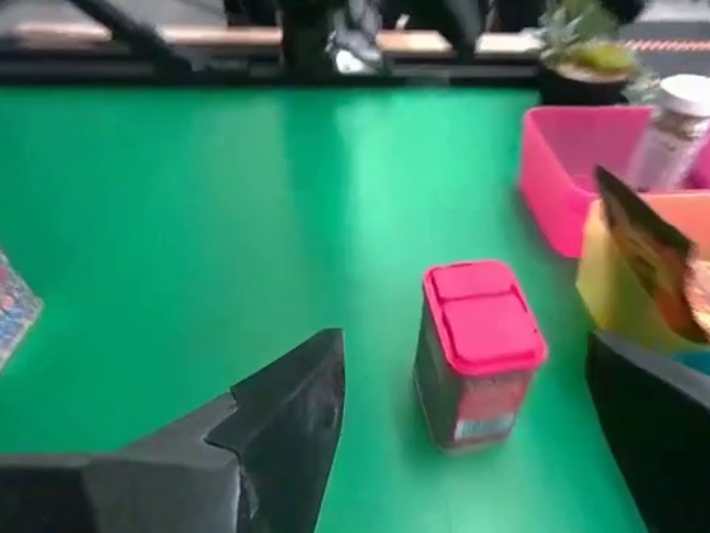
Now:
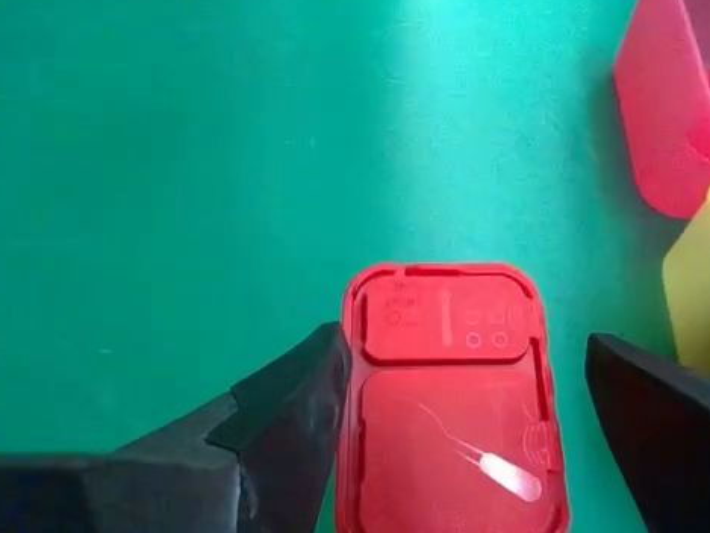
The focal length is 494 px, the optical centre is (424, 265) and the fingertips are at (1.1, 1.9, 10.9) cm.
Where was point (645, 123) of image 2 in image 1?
[543, 208]
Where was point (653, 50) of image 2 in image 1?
[536, 166]
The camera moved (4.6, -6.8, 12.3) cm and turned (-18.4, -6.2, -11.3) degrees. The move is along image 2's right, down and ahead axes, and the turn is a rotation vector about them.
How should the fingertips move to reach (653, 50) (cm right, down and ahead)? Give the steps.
Match in image 1: (536, 166)
Lens distortion: small, but there's too little parallax to triangulate reliably
Estimated depth ≈ 23.1 cm
Right of the camera ≈ 10.8 cm
Down from the camera ≈ -10.2 cm
Offset = (right, down, depth) - fingertips = (10.8, -10.2, 23.1) - (1.1, 1.9, 10.9) = (9.7, -12.1, 12.2) cm
Would the fingertips close on that exact spot? no
